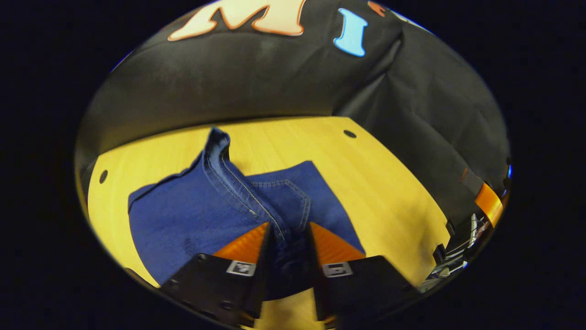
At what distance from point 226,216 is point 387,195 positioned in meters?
0.353

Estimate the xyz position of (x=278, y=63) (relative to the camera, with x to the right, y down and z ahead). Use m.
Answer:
(-0.036, -0.297, 0.278)

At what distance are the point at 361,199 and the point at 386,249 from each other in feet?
0.451

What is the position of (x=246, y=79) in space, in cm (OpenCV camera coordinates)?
(-11.7, -24.9, 29.0)

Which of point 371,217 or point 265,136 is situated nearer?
point 371,217

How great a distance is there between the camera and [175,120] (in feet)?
0.948

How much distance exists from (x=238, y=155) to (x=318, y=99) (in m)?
0.347

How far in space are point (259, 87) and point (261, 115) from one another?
11.2 centimetres

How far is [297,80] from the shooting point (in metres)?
0.350

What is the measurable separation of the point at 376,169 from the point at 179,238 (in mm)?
475

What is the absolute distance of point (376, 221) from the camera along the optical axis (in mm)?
243

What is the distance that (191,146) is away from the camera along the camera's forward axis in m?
0.298

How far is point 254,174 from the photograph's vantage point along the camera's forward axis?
0.911 feet

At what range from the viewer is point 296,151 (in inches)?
14.13

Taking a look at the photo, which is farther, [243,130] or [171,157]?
[243,130]

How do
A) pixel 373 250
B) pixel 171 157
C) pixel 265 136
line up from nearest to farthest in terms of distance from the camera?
1. pixel 373 250
2. pixel 171 157
3. pixel 265 136

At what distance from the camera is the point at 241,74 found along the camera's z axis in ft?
0.886

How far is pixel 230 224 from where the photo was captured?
169mm

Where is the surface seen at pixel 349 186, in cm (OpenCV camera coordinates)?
(12.3, 4.6, 30.1)

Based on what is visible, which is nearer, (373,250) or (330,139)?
(373,250)

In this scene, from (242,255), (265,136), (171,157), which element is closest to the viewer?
(242,255)

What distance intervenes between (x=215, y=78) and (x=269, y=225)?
1.194 ft

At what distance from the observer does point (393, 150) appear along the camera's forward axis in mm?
765
